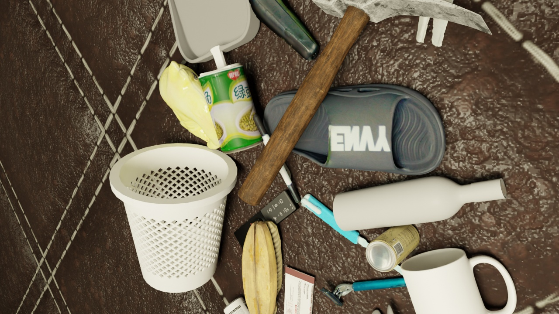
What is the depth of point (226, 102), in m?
0.558
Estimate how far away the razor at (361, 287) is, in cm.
55.3
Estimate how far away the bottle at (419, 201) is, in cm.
47.7
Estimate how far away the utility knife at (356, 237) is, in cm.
56.1
